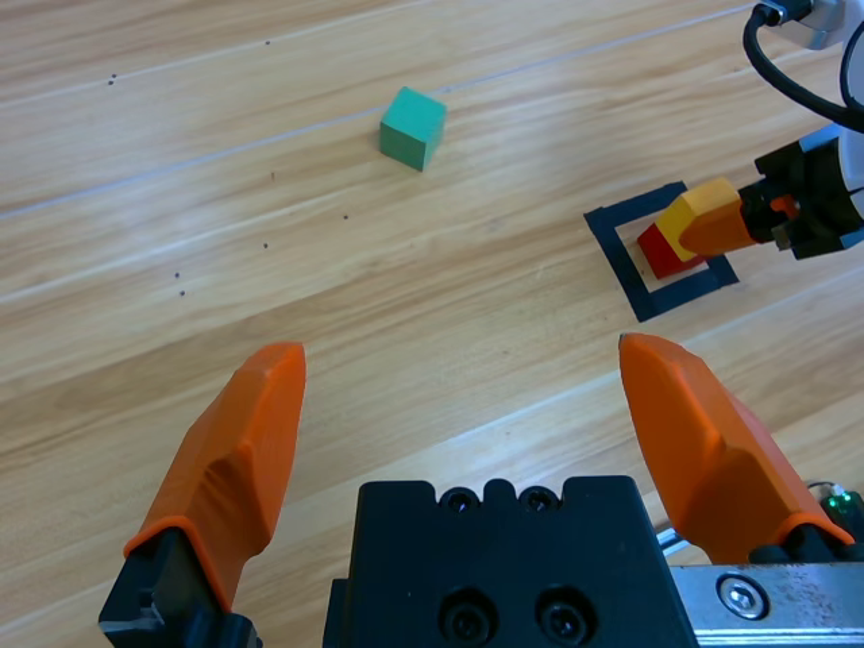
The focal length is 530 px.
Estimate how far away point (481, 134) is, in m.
0.464
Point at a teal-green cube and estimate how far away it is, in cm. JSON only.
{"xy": [412, 124], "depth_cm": 41.2}
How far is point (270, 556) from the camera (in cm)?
35.4
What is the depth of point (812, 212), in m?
0.317
